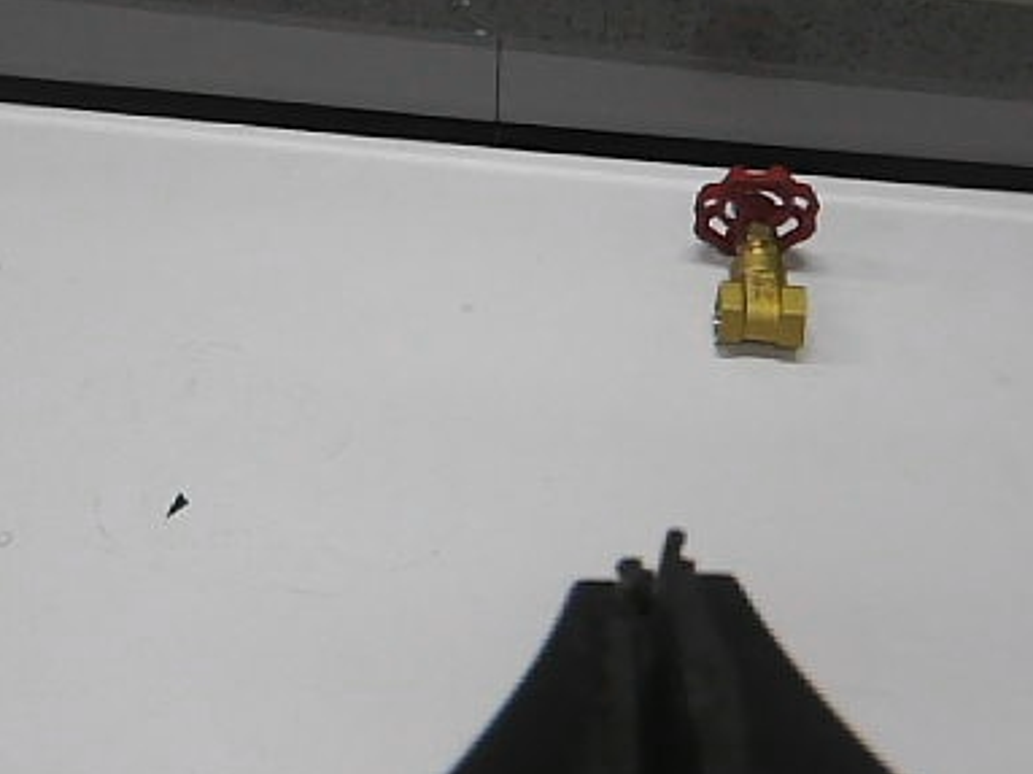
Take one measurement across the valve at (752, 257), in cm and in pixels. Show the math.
Real size ~ 7.1 cm
Opposite edges: (746, 340), (759, 170)
Size in pixels = sqrt((759 - 746)**2 + (340 - 170)**2) = 170 px
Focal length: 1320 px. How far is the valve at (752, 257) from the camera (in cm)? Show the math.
Depth = focal length * real size / size in pixels = 1320 * 7.1 / 170 = 55.1 cm
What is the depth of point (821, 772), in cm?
8.7
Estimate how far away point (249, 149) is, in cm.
59.0
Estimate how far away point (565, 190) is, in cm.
59.2
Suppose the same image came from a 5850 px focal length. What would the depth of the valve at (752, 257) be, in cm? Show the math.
Depth = focal length * real size / size in pixels = 5850 * 7.1 / 170 = 244.3 cm
